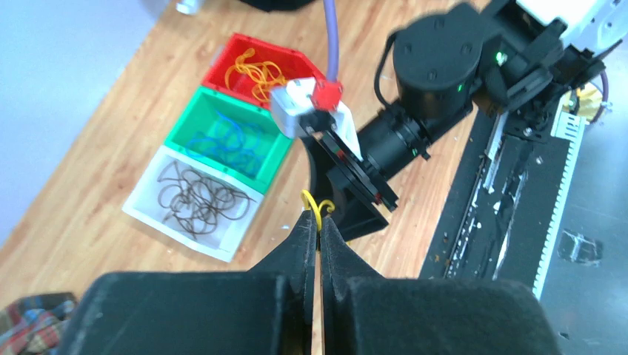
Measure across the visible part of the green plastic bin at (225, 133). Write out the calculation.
Real size ~ 18.5 cm
Edge pixels: (184, 111), (282, 161)
Size in the image = sqrt((282 - 184)**2 + (161 - 111)**2) = 110 px
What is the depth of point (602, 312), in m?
0.445
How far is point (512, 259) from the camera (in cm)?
47.9
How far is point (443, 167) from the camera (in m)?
0.537
